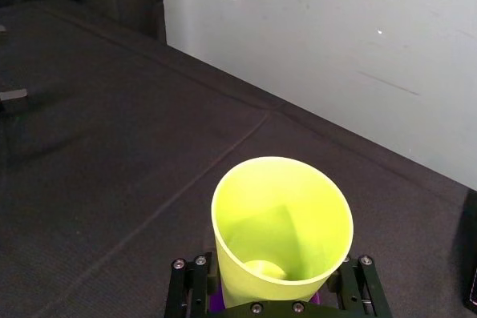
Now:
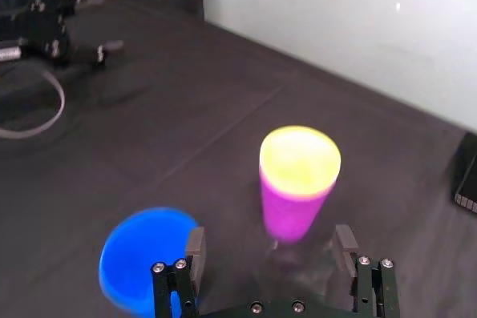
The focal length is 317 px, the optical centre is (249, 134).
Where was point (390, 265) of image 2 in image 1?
on the gripper
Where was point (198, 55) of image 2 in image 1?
[149, 89]
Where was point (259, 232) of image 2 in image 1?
out of view
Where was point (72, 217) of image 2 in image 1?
out of view
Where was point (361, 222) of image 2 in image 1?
out of view
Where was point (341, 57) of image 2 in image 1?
[318, 83]
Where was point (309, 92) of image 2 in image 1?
[283, 140]
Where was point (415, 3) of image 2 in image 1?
[399, 30]
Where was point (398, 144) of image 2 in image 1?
[393, 214]
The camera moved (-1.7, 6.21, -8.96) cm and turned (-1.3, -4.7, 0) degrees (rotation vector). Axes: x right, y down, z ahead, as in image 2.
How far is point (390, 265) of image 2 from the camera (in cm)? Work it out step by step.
In image 1: it moves with the camera, so can't triangulate
Estimated depth ~ 14.8 cm
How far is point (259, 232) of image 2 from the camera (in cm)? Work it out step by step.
In image 1: out of view, so can't triangulate
Estimated depth ~ 30.3 cm
